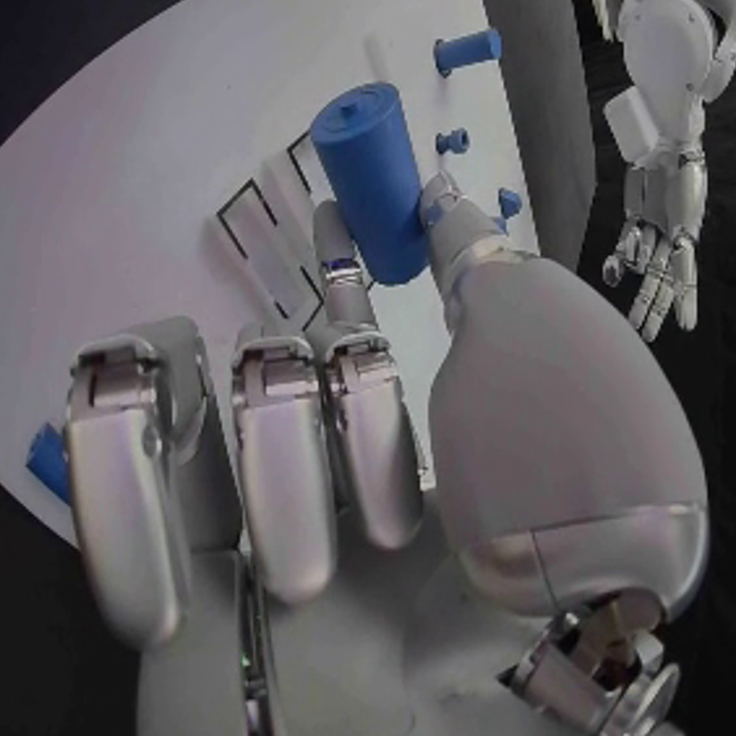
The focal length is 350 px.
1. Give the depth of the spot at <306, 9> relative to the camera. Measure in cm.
14cm from the camera.
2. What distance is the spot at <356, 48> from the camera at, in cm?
Estimated at 16cm.
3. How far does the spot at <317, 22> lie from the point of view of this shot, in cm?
The depth is 14cm.
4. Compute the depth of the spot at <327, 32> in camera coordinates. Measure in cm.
It's about 15cm away.
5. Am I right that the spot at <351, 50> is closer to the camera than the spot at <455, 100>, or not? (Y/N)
Y
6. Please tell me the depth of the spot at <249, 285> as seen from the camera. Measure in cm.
Roughly 15cm from the viewpoint.
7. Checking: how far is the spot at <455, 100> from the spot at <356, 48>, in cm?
Close to 9cm.
